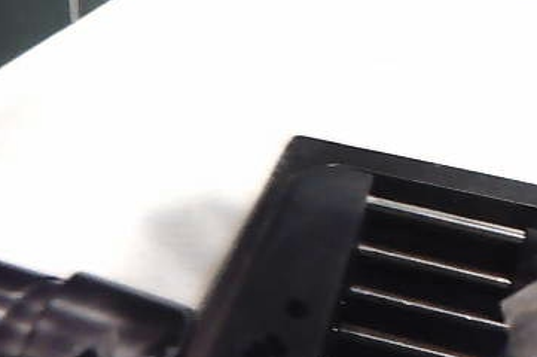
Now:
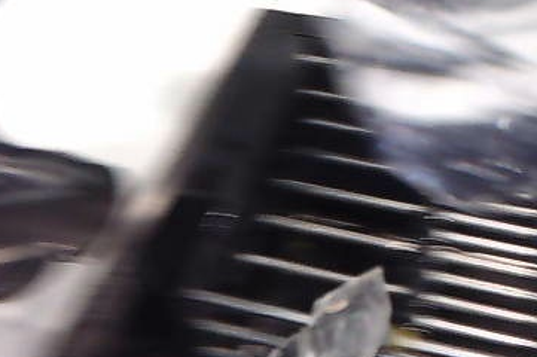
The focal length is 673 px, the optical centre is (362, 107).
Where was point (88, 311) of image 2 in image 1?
out of view
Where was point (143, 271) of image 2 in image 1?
out of view
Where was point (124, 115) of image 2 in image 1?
[138, 260]
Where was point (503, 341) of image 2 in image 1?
out of view
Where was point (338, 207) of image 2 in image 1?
out of view
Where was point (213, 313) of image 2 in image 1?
out of view
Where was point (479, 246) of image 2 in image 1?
out of view
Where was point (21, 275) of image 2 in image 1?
out of view
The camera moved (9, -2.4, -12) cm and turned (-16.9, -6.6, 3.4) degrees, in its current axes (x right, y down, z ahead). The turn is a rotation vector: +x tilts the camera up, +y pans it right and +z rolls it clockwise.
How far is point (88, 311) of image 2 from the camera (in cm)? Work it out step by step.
Same point in image 1: out of view, so can't triangulate
Depth ≈ 32.8 cm
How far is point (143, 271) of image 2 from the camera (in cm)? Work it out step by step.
Same point in image 1: out of view, so can't triangulate
Depth ≈ 34.3 cm
